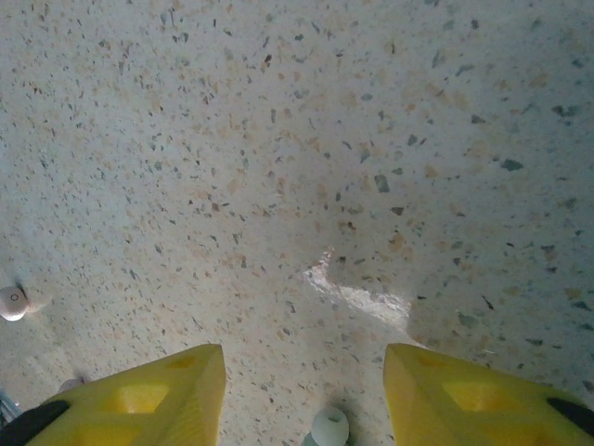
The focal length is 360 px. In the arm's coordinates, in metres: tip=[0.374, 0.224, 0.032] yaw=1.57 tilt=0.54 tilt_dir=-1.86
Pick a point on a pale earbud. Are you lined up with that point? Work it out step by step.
Pale earbud: pixel (328, 428)
Where the gripper would land: (338, 321)
Gap right in the picture ≈ -0.001 m
Gap up in the picture ≈ -0.039 m
Picture right, in the arm's axes = (cos(yaw), sin(yaw)) = (cos(1.57), sin(1.57)) = (0.001, 1.000)
Picture up, in the arm's axes = (-sin(yaw), cos(yaw)) = (-1.000, 0.001)
Move = gap right × picture right + gap up × picture up = -0.001 × (0.001, 1.000) + (-0.039) × (-1.000, 0.001) = (0.039, -0.001) m
New position = tip + move = (0.374, 0.224) + (0.039, -0.001) = (0.413, 0.223) m
Distance to move = √(0.039² + (-0.001)²) = 0.039 m
Lined up (within 0.02 m)? 0.039 ≥ 0.02, so no
